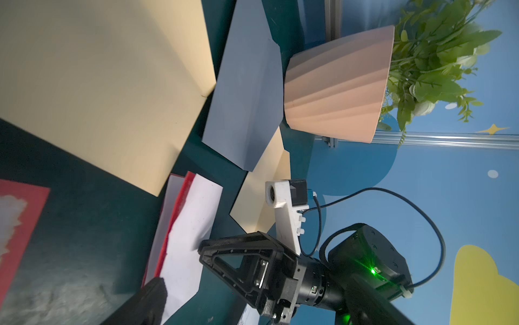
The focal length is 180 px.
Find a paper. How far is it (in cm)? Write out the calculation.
Position in the image: (246, 111)
Edge pixels: (233, 162), (268, 24)
Apparent size = sqrt((268 - 233)**2 + (162 - 24)**2) = 142 px
Actual size ~ 20.8 cm
Depth = focal length * actual size / apparent size = 180 * 20.8 / 142 = 26.4 cm
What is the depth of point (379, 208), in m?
0.656
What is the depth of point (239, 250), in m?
0.192
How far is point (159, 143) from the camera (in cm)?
15.4
